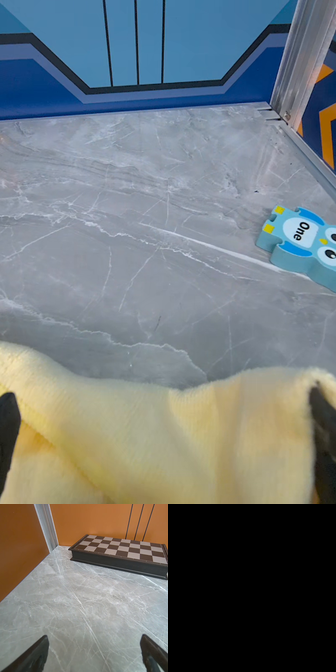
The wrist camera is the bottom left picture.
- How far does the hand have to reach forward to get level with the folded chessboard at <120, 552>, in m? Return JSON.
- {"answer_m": 0.258}
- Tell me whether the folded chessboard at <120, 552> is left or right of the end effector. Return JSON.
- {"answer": "right"}
